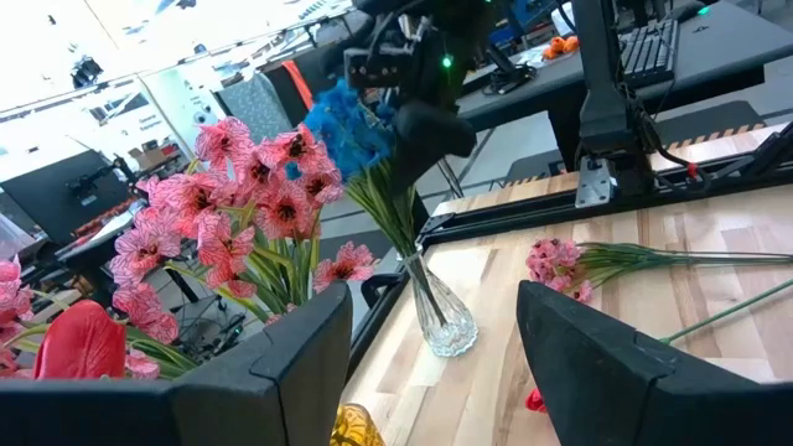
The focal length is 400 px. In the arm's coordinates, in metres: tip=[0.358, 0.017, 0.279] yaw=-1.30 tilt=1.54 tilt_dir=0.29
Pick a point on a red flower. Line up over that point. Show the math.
Red flower: at (81, 351)
Going straight down, the gripper lands: below the image
Error right in the image ≈ -0.143 m
Error up in the image ≈ 0.031 m
Image right, in the arm's axes = (cos(yaw), sin(yaw)) = (cos(-1.30), sin(-1.30)) = (0.267, -0.964)
Image up, in the arm's axes = (-sin(yaw), cos(yaw)) = (0.964, 0.267)
Move = error right × image right + error up × image up = -0.143 × (0.267, -0.964) + 0.031 × (0.964, 0.267) = (-0.008, 0.146) m
New position = tip + move = (0.358, 0.017) + (-0.008, 0.146) = (0.350, 0.163) m
Distance to move = √((-0.008)² + 0.146²) = 0.146 m
Lined up to begin with (within 0.02 m)? 0.146 ≥ 0.02, so no
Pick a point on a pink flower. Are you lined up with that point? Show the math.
Pink flower: at (351, 268)
Going straight down, the gripper lands: below the image
Error right in the image ≈ -0.049 m
Error up in the image ≈ 0.092 m
Image right, in the arm's axes = (cos(yaw), sin(yaw)) = (cos(-1.30), sin(-1.30)) = (0.267, -0.964)
Image up, in the arm's axes = (-sin(yaw), cos(yaw)) = (0.964, 0.267)
Move = error right × image right + error up × image up = -0.049 × (0.267, -0.964) + 0.092 × (0.964, 0.267) = (0.076, 0.072) m
New position = tip + move = (0.358, 0.017) + (0.076, 0.072) = (0.434, 0.089) m
Distance to move = √(0.076² + 0.072²) = 0.105 m
Lined up (within 0.02 m)? 0.105 ≥ 0.02, so no
